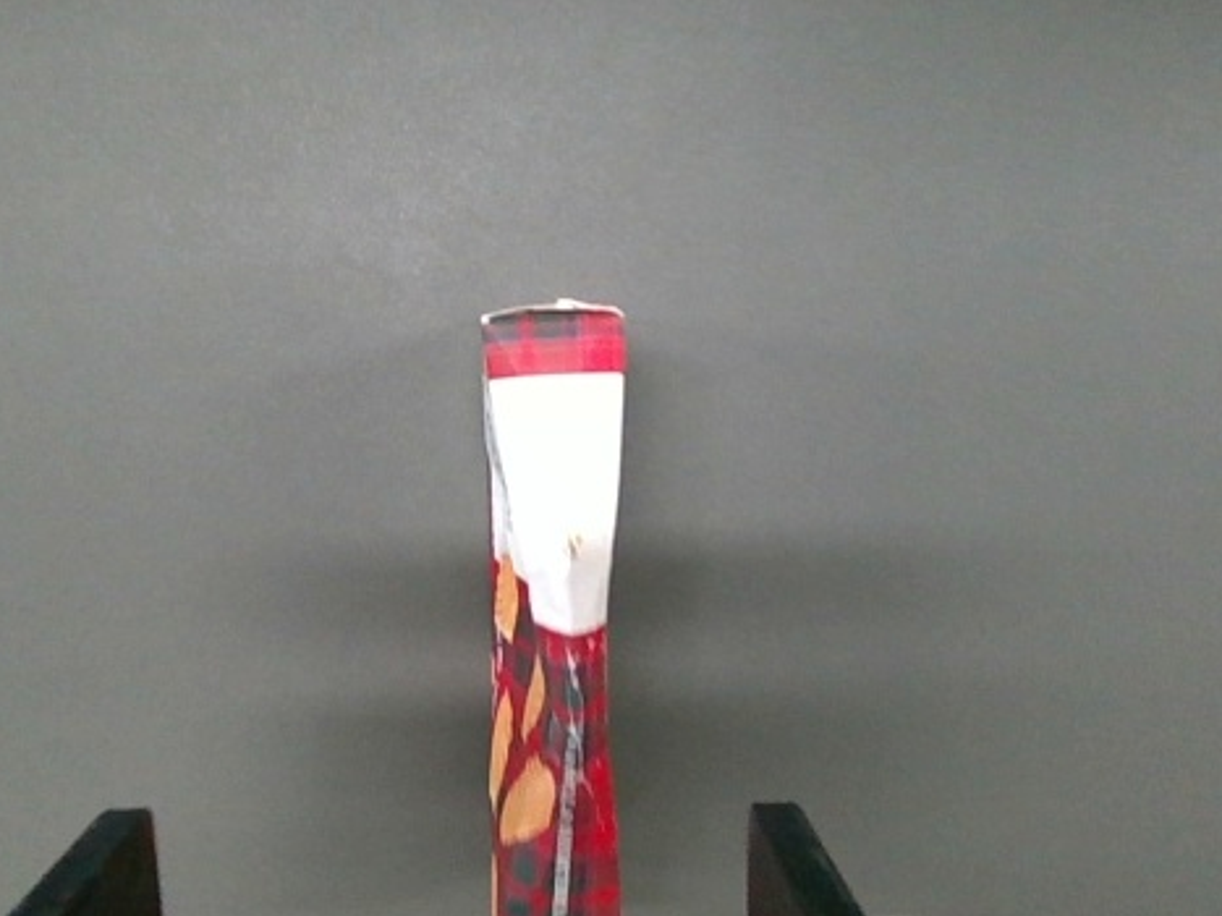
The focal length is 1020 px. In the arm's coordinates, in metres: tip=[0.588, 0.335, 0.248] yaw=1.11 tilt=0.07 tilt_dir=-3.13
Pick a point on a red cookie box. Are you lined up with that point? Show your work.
Red cookie box: pixel (558, 663)
Going straight down, the gripper lands at: (497, 597)
Error right in the image ≈ 0.019 m
Error up in the image ≈ -0.014 m
Image right, in the arm's axes = (cos(yaw), sin(yaw)) = (cos(1.11), sin(1.11)) = (0.445, 0.896)
Image up, in the arm's axes = (-sin(yaw), cos(yaw)) = (-0.896, 0.445)
Move = error right × image right + error up × image up = 0.019 × (0.445, 0.896) + (-0.014) × (-0.896, 0.445) = (0.021, 0.011) m
New position = tip + move = (0.588, 0.335) + (0.021, 0.011) = (0.609, 0.346) m
Distance to move = √(0.021² + 0.011²) = 0.024 m
Lined up (within 0.02 m)? 0.024 ≥ 0.02, so no
